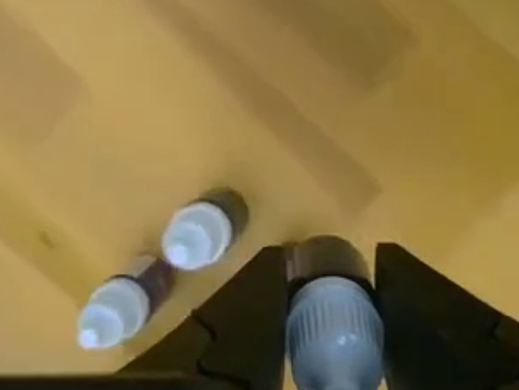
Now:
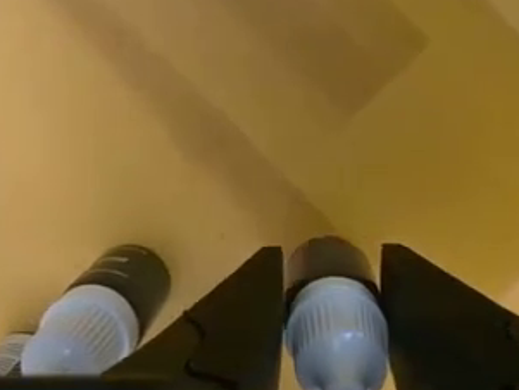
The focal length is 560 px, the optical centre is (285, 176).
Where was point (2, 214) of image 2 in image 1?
[132, 170]
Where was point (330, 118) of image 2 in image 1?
[355, 92]
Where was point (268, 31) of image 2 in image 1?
[311, 36]
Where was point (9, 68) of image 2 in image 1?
[140, 68]
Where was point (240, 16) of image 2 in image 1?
[293, 26]
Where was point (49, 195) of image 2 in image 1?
[164, 155]
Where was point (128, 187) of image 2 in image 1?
[218, 147]
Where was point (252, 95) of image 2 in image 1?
[302, 79]
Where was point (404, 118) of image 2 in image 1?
[406, 90]
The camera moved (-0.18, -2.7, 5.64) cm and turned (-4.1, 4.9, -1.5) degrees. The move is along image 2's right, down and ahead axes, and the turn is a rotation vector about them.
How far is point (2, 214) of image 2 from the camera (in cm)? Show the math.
In image 1: (132, 170)
Lens distortion: small
With the camera's turn undone = (132, 170) rotated by (4.1, -4.9, 1.5) degrees = (79, 124)
Shift in y = 124 - 214 = -90 px
Pixels from centre = 124 - 176 = -52 px
Depth = (focal length * move down - pixels from centre * move ahead) / shift = (560 * (-2.7) - (-52) * 5.64) / (-90) = (-1512 - (-293.28)) / (-90) = -1218.72 / (-90) = 13.5 cm
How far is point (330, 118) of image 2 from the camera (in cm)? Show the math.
In image 1: (355, 92)
Lens distortion: small
With the camera's turn undone = (355, 92) rotated by (4.1, -4.9, 1.5) degrees = (310, 53)
Shift in y = 53 - 118 = -65 px
Pixels from centre = 53 - 176 = -123 px
Depth = (focal length * move down - pixels from centre * move ahead) / shift = (560 * (-2.7) - (-123) * 5.64) / (-65) = (-1512 - (-693.72)) / (-65) = -818.28 / (-65) = 12.6 cm
